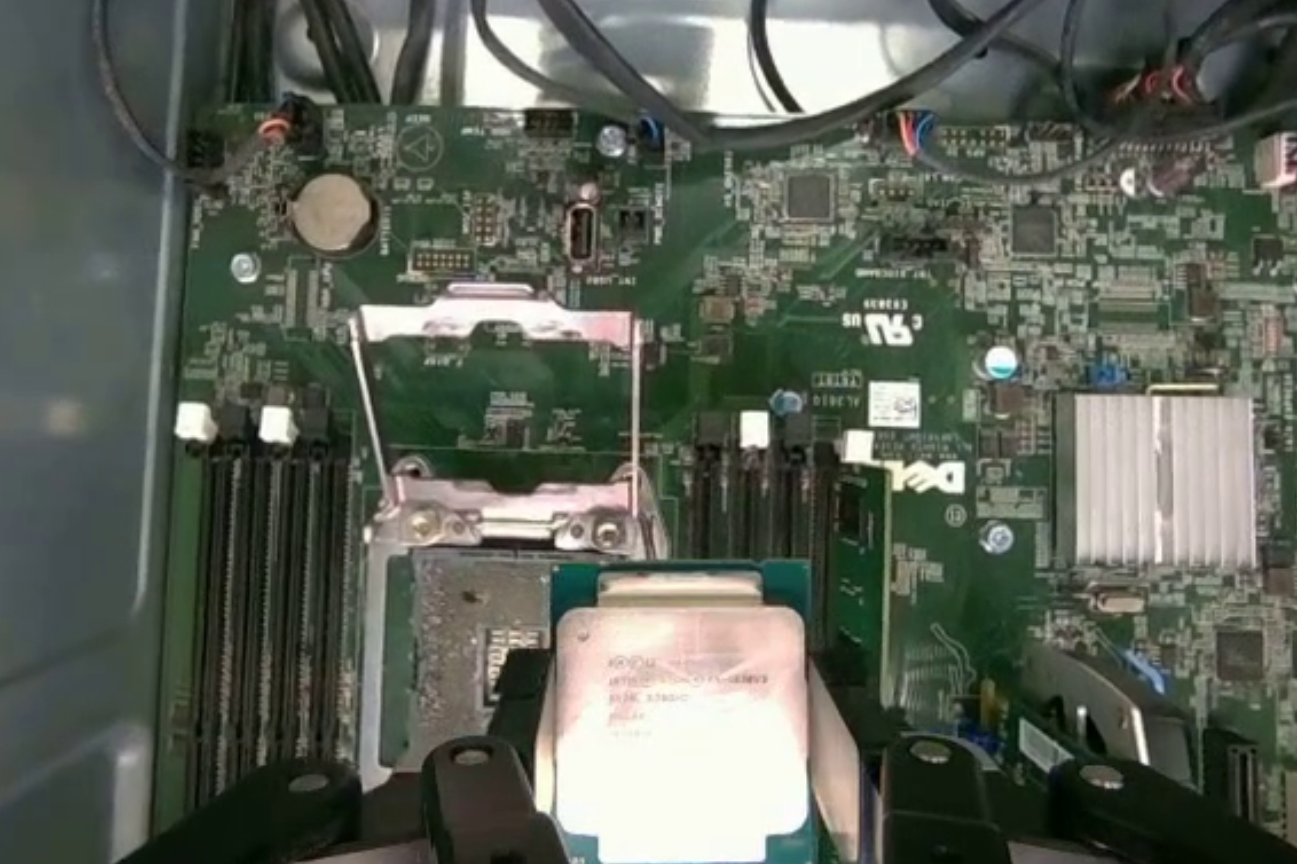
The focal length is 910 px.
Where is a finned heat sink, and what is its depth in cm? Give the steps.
Pixel: (1153, 484)
Edge pixels: (1057, 482), (1254, 482)
Span in the image = 1254 − 1057 = 197 px
True span ≈ 4.8 cm
Depth = focal length × true span / span in the image = 910 × 4.8 / 197 = 22.2 cm
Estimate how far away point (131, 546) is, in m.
0.22
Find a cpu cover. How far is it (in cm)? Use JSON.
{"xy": [496, 319], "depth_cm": 23.4}
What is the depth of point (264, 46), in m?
0.26
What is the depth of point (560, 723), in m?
0.15
